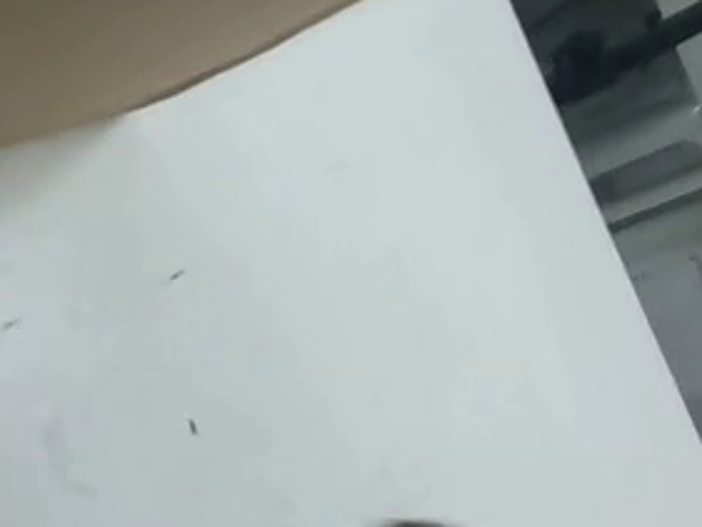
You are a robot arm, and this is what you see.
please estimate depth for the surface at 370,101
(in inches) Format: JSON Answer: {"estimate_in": 23.0}
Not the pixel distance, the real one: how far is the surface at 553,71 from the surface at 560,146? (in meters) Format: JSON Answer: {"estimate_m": 0.174}
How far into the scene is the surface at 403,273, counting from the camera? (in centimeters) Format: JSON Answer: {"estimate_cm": 55.2}
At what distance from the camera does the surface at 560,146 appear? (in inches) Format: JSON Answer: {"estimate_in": 29.5}
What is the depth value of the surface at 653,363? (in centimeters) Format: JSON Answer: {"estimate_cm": 74.7}
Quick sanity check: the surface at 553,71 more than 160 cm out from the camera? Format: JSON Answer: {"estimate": false}
